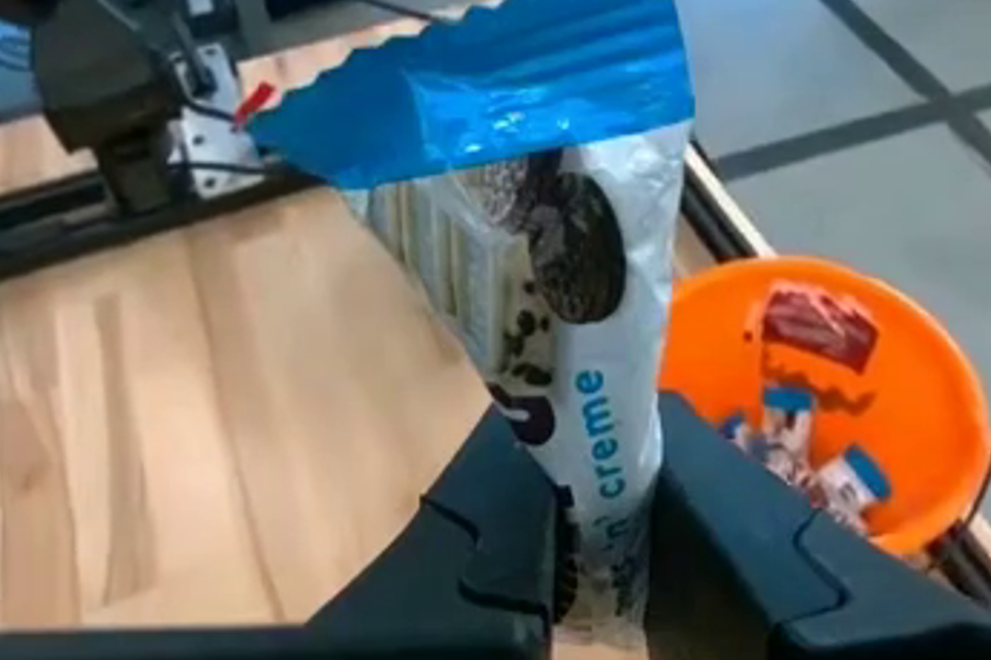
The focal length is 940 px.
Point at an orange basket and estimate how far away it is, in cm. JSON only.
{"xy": [900, 406], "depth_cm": 48.6}
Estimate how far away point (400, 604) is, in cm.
6.0
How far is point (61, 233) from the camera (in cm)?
68.4
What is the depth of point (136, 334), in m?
0.646
